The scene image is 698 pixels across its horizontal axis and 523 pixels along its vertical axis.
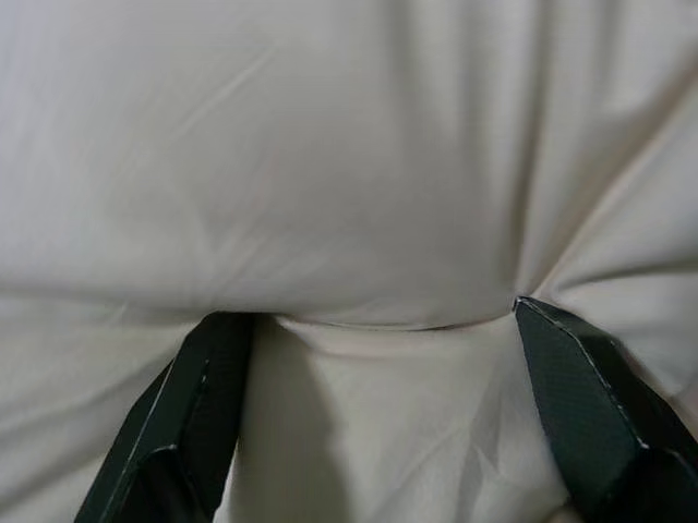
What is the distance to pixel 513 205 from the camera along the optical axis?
0.091 metres

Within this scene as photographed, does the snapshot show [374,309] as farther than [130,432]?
Yes

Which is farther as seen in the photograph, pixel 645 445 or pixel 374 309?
pixel 374 309

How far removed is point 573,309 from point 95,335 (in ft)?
0.325

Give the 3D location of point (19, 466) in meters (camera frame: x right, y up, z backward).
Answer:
(-0.067, -0.043, -0.091)

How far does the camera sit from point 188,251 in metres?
0.079

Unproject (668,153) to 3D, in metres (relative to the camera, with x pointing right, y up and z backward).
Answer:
(0.061, 0.020, -0.085)

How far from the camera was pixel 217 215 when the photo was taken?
76 millimetres

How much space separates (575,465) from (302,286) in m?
0.061

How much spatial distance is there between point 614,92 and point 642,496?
0.227ft

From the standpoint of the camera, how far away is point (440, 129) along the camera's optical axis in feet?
0.259

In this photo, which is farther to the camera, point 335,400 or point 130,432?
point 335,400

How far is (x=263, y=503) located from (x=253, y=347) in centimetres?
3.1

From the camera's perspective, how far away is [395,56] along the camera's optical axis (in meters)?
0.073

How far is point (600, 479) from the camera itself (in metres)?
0.074

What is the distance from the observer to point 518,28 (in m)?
0.078

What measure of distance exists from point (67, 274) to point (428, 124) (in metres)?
0.074

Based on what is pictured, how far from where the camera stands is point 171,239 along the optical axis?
3.07 inches

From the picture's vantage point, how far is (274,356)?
0.098m

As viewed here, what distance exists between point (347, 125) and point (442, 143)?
0.018 m

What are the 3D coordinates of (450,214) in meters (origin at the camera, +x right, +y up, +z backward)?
(0.020, 0.008, -0.088)
